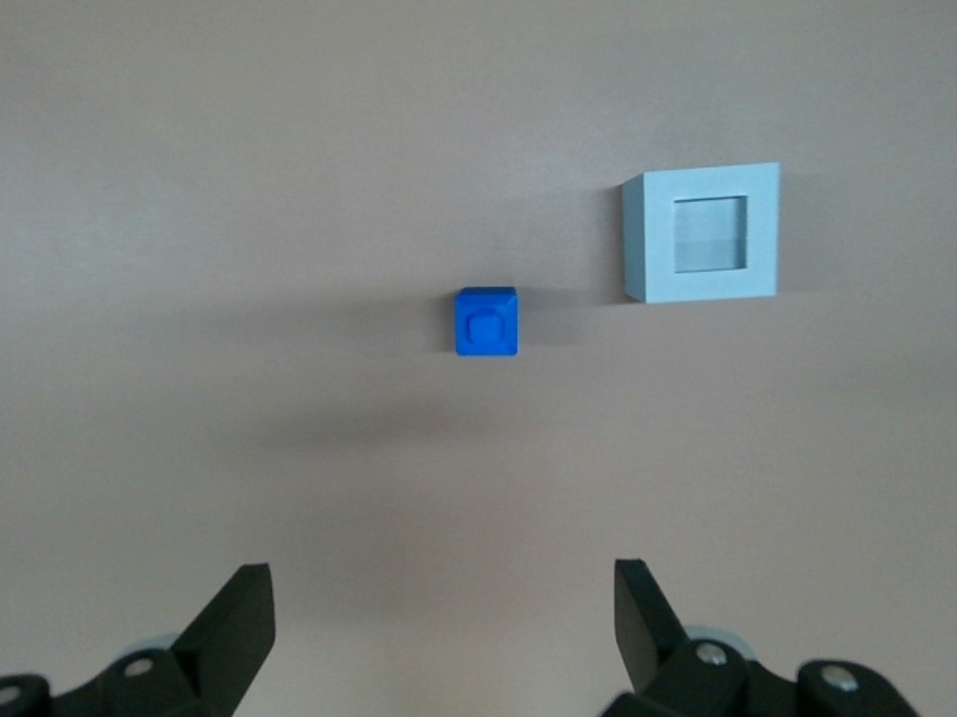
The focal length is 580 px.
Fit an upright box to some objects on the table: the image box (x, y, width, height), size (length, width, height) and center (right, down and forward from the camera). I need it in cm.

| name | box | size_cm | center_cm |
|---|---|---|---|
| blue block | [622, 163, 159, 140] | [9.8, 8.9, 8.3] | [16.0, -9.3, 43.4] |

